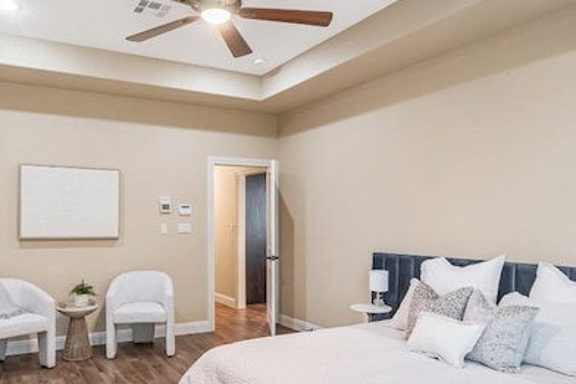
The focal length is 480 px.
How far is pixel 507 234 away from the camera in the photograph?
12.4 ft

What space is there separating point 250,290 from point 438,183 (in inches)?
163

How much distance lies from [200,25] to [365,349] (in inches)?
119

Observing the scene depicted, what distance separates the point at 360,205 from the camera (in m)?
5.15

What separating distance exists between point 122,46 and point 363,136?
257 centimetres

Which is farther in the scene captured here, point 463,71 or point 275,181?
point 275,181

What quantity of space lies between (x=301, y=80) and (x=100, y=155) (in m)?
2.35

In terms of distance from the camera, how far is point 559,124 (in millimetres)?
3530

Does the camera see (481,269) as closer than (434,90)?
Yes

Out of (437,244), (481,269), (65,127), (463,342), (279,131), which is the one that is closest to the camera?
(463,342)

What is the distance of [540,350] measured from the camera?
2.79 meters

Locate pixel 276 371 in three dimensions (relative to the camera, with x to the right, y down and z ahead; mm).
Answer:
(-63, 969, 2552)

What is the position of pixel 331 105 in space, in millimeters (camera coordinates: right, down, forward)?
(471, -968, 5631)

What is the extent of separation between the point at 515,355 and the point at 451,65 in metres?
2.51

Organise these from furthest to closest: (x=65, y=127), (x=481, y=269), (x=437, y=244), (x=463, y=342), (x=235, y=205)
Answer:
(x=235, y=205), (x=65, y=127), (x=437, y=244), (x=481, y=269), (x=463, y=342)

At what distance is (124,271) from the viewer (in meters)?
5.34

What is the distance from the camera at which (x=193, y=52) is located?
494 centimetres

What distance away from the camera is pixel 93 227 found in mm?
5148

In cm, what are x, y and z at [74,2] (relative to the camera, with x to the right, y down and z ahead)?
(-167, -147, 377)

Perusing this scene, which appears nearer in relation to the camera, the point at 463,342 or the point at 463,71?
the point at 463,342

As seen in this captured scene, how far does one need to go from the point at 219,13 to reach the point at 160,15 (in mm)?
1247

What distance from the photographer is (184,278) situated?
5737mm

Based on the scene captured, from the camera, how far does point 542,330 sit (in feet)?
9.29
